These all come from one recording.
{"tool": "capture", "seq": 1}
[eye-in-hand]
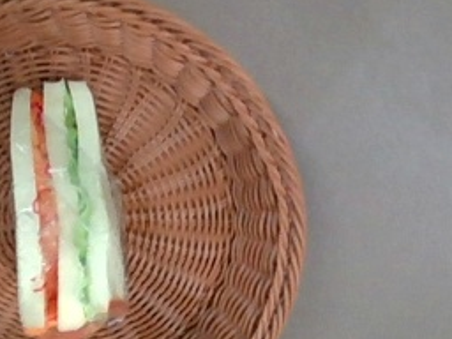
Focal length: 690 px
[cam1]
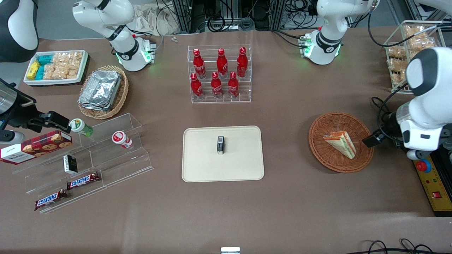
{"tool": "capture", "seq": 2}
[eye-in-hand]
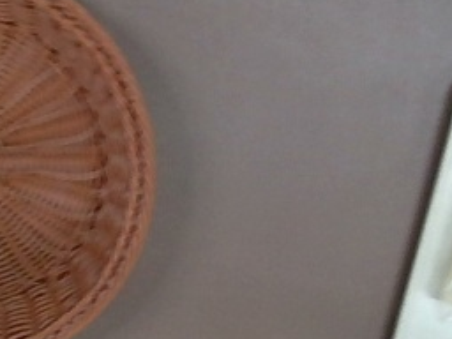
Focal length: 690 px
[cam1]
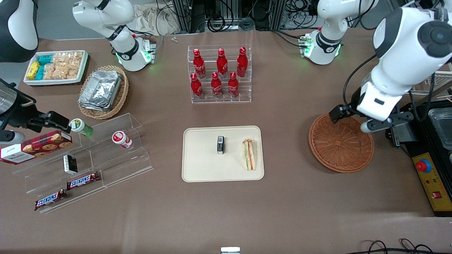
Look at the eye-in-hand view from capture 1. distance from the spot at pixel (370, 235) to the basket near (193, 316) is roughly 129 millimetres
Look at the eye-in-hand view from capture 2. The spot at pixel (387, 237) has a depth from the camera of 553 millimetres.
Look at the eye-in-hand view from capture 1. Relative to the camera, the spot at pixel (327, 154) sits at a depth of 452 millimetres.
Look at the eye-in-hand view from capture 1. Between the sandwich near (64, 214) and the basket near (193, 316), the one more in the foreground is the sandwich.
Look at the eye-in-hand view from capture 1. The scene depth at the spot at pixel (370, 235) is 466 millimetres.
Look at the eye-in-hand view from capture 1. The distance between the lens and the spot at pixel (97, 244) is 349 millimetres.
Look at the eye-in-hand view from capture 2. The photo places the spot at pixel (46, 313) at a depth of 489 millimetres.
